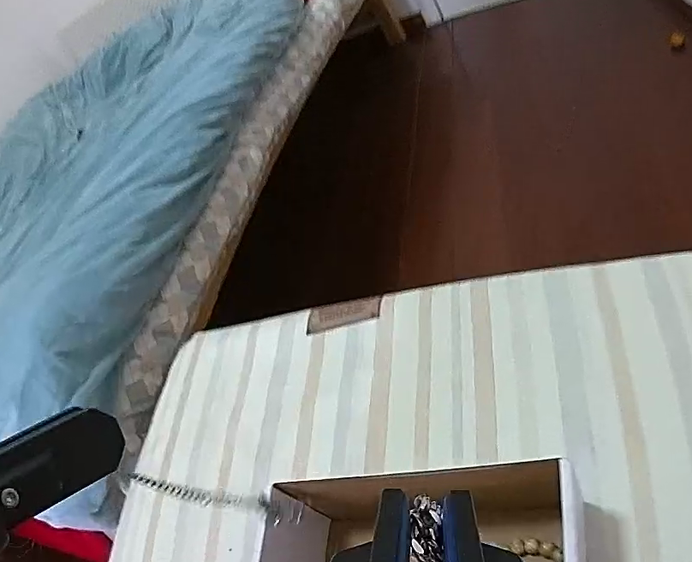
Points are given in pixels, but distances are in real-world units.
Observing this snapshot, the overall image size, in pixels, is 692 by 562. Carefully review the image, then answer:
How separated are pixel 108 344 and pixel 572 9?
1993 mm

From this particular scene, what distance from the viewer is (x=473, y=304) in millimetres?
409

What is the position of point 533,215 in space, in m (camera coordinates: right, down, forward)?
(0.400, -0.150, 1.095)

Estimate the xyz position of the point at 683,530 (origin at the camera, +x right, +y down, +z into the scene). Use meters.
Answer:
(0.186, 0.134, 0.224)

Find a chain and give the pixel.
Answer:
[189, 493]

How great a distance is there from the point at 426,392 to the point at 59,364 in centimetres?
38.9

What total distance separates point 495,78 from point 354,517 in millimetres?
1572

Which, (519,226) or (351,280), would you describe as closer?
(519,226)

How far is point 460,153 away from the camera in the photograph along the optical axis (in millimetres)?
1370

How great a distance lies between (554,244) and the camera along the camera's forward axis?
1012 millimetres

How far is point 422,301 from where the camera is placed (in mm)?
438

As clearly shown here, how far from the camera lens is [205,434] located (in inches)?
18.34

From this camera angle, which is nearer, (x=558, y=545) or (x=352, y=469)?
(x=558, y=545)

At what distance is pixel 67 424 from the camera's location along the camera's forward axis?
125 millimetres

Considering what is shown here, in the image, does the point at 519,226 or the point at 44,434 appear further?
the point at 519,226

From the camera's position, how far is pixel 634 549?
0.766 feet

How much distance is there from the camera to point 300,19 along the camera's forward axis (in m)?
1.24

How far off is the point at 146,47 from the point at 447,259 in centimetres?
135.9
